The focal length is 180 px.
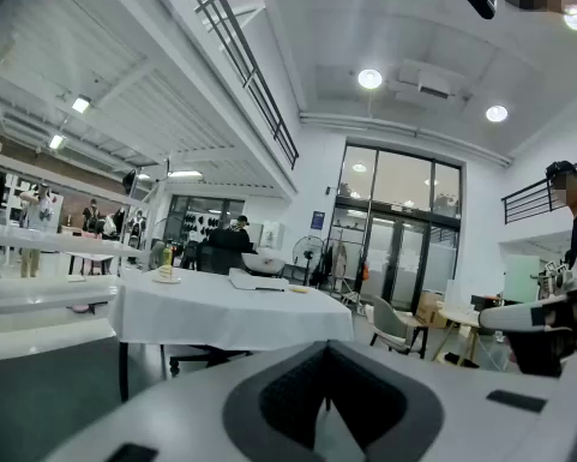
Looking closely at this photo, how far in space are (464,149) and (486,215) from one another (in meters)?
1.96

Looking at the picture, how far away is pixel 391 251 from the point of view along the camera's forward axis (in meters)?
4.05

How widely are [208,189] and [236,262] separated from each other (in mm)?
4722

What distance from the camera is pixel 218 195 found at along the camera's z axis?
5407 mm

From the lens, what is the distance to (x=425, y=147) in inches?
155.79

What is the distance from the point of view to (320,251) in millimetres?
4259

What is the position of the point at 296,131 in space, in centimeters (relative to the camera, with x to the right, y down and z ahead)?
(16.3, -284.5, 495.6)

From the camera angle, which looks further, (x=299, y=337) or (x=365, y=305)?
(x=365, y=305)

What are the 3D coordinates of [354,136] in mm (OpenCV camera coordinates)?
(1751, -2729, 4665)

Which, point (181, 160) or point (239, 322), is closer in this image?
point (239, 322)

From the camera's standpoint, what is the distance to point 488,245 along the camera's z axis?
2.98 meters

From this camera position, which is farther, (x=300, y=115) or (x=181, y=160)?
(x=300, y=115)

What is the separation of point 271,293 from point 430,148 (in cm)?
557.3

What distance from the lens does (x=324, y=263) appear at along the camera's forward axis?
4.05m

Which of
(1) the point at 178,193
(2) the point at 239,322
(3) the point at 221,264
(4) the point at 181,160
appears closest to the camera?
(2) the point at 239,322

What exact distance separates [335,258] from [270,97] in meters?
3.51

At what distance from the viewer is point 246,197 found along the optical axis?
5201 mm

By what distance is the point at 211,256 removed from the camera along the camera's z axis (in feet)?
4.90

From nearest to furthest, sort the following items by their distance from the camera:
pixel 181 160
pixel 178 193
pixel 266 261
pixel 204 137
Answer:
pixel 266 261 < pixel 204 137 < pixel 181 160 < pixel 178 193

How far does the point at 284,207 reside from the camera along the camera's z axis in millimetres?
4805

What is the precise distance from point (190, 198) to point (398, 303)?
6.85m

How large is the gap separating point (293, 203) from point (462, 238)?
4600 mm

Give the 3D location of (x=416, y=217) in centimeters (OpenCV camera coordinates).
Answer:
(326.5, -42.5, 395.9)
